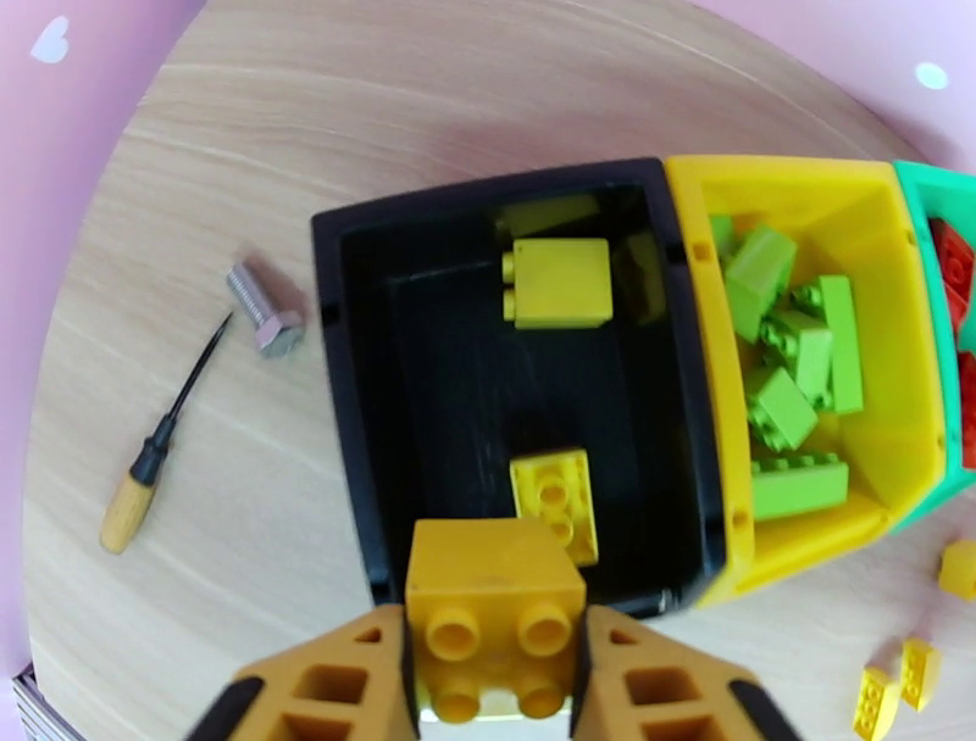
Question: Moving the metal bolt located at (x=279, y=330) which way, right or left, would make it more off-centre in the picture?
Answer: left

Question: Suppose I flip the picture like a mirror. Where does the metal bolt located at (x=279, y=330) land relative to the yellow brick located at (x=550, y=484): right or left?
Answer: right

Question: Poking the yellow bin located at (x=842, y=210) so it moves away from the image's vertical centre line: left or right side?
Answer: left

